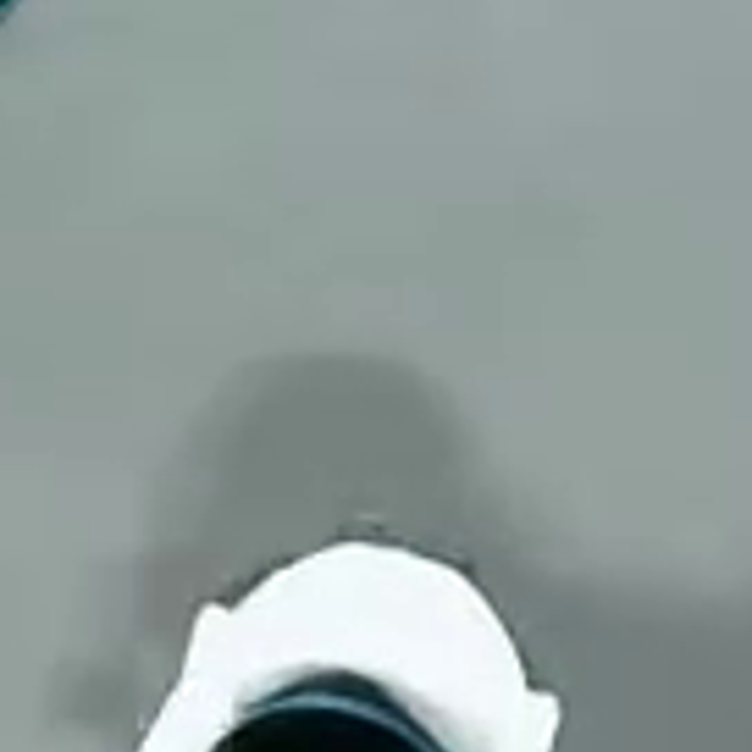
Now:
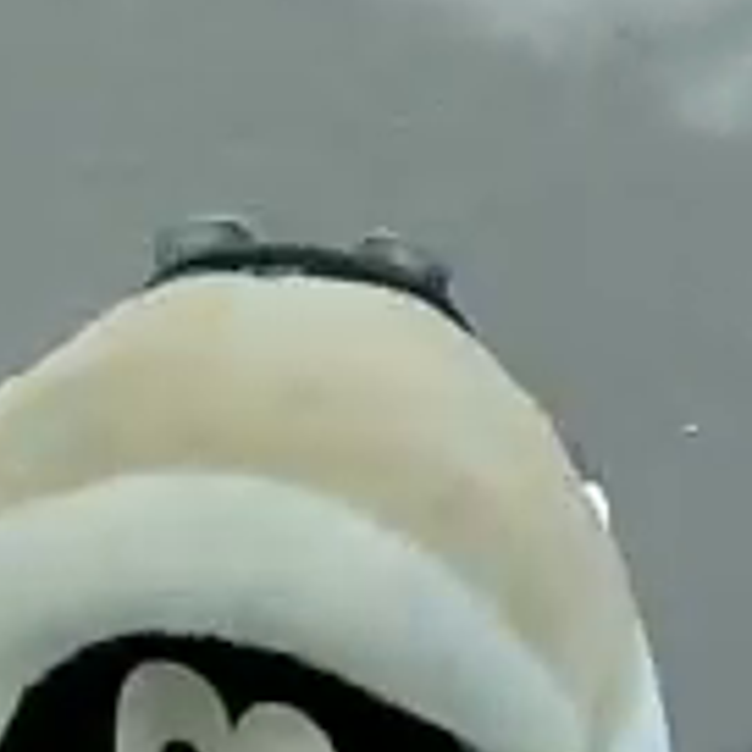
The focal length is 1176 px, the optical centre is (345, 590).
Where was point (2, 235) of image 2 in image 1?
[234, 491]
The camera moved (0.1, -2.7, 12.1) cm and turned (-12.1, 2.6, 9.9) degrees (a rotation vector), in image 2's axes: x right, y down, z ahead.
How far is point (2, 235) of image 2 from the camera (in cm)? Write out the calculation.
In image 1: (234, 491)
Lens distortion: too large to triangulate
Depth ~ 17.4 cm
